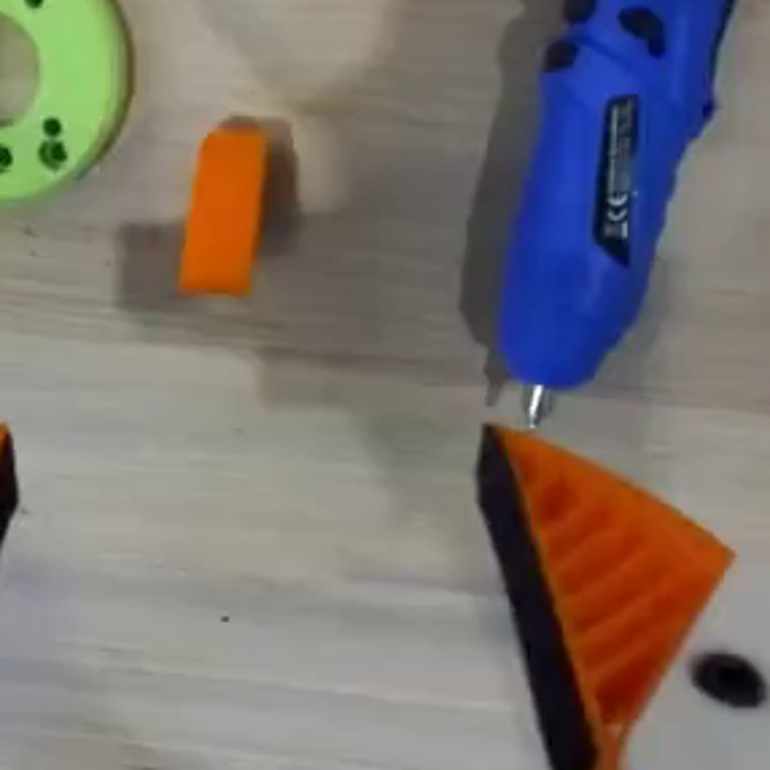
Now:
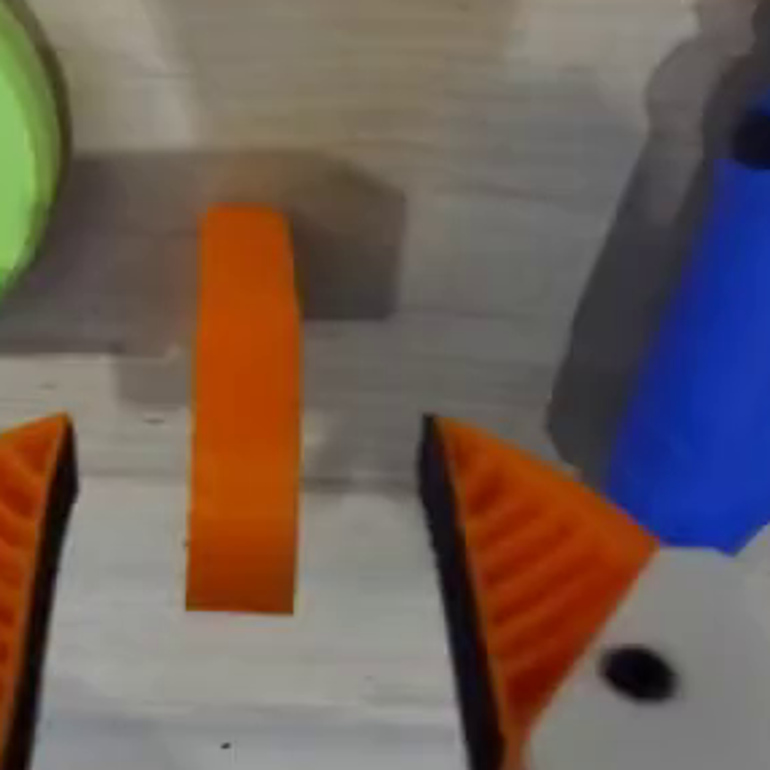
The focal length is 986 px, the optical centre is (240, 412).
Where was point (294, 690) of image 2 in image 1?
[281, 560]
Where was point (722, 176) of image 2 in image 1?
[541, 89]
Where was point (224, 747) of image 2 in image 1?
[223, 620]
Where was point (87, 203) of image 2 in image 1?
[146, 123]
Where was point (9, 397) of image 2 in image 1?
[79, 271]
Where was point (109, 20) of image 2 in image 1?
[161, 2]
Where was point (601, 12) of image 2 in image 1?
[462, 0]
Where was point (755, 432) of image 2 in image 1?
[577, 254]
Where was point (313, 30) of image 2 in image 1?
[285, 10]
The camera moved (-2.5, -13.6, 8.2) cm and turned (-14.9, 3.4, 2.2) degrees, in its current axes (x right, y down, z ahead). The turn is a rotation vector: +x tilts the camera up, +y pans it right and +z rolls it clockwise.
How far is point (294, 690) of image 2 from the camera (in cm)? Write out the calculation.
Same point in image 1: (281, 560)
Lens distortion: small
With the camera's turn undone = (281, 560) rotated by (14.9, -3.4, -2.2) degrees = (223, 301)
Parallax in y = 301 - 690 = -389 px
Pixels from centre = 301 - 412 = -111 px
Depth = (focal length · move down - pixels from centre · move ahead) / parallax = (986 · (-13.6) - (-111) · 8.2) / (-389) = (-13409.6 - (-910.2)) / (-389) = -12499.4 / (-389) = 32.1 cm
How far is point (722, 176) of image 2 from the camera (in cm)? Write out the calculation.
Same point in image 1: (541, 89)
Lens distortion: small
With the camera's turn undone = (541, 89) rotated by (14.9, -3.4, -2.2) degrees = (494, -233)
Parallax in y = -233 - 176 = -409 px
Pixels from centre = -233 - 412 = -645 px
Depth = (focal length · move down - pixels from centre · move ahead) / parallax = (986 · (-13.6) - (-645) · 8.2) / (-409) = (-13409.6 - (-5289)) / (-409) = -8120.6 / (-409) = 19.9 cm
